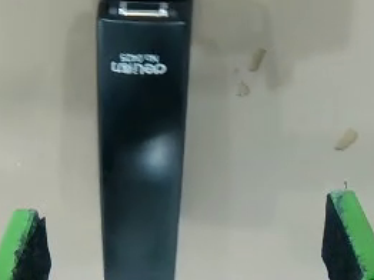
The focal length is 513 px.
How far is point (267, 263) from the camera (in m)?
0.26
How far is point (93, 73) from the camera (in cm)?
20.3
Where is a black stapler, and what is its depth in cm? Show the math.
Pixel: (146, 140)
Opposite edges: (99, 134), (184, 138)
Span in the image = √((184 - 99)² + (138 - 134)²) = 85 px
Actual span ≈ 2.8 cm
Distance from the camera = focal length × actual span / span in the image = 513 × 2.8 / 85 = 16.9 cm
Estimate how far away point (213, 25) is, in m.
0.19
